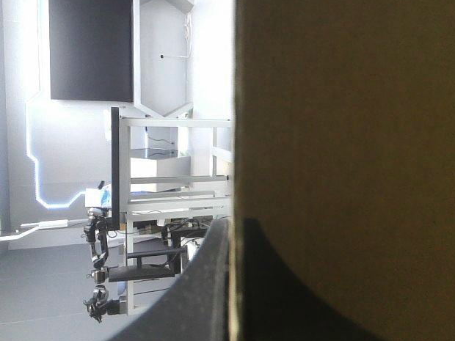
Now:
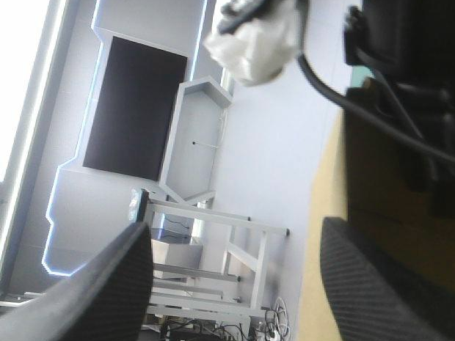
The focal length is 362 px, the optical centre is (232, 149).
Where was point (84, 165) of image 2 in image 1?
[52, 98]
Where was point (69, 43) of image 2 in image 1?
out of view
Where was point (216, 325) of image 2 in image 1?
[213, 219]
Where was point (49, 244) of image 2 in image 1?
[39, 181]
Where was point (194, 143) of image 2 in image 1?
[162, 56]
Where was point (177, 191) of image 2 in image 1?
[154, 109]
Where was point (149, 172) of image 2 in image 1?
[122, 95]
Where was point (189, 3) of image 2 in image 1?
out of view
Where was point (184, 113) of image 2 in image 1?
[144, 24]
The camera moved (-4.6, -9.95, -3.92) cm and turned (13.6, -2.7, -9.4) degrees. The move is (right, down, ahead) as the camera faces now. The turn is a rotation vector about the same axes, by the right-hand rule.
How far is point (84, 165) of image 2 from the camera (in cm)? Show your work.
In image 1: (52, 98)
Lens distortion: small
With the camera's turn undone = (52, 98) rotated by (-13.6, 2.7, 9.4) degrees = (78, 158)
Disparity in y = 158 - 165 = -7 px, too small to triangulate
Estimated depth: about 511.6 cm
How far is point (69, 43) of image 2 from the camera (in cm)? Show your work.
In image 1: out of view, so can't triangulate
Estimated depth: about 515.3 cm
